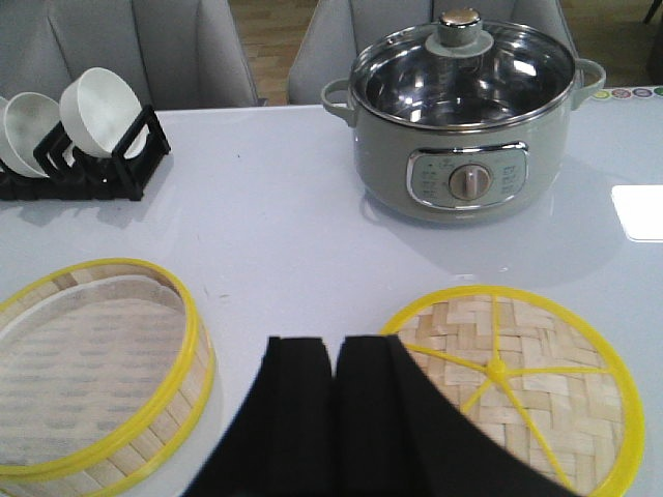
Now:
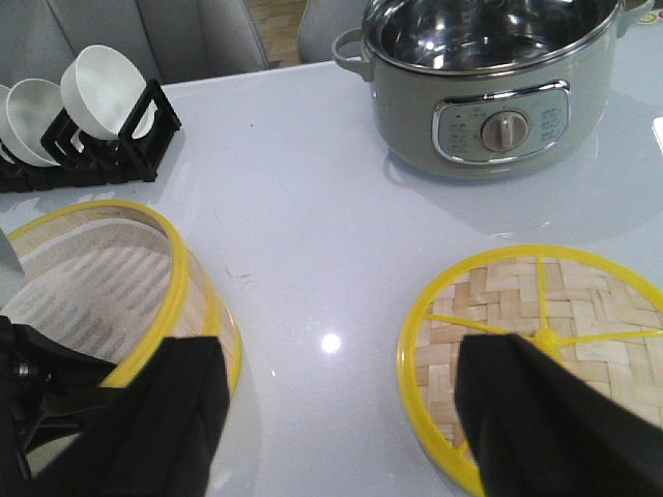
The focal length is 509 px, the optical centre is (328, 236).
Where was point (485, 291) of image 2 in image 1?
[445, 324]
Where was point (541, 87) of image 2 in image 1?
[503, 146]
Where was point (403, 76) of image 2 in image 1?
[383, 125]
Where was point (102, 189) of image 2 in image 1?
[87, 204]
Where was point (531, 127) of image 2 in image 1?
[494, 181]
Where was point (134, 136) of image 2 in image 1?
[125, 156]
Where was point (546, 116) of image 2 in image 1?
[507, 172]
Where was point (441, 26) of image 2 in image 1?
[420, 84]
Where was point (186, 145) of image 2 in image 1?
[174, 169]
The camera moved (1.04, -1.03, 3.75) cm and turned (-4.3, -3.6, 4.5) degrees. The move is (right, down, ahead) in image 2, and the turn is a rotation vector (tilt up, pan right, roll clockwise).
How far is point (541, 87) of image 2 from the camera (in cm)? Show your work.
In image 1: (503, 146)
Lens distortion: small
Corrected for the turn = (503, 146) rotated by (4.3, 3.6, -4.5) degrees = (534, 88)
Parallax in x = 534 - 541 = -7 px, too small to triangulate
Depth ~ 43.8 cm
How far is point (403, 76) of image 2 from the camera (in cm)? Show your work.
In image 1: (383, 125)
Lens distortion: small
Corrected for the turn = (383, 125) rotated by (4.3, 3.6, -4.5) degrees = (406, 78)
Parallax in x = 406 - 403 = 3 px, too small to triangulate
Depth ~ 46.8 cm
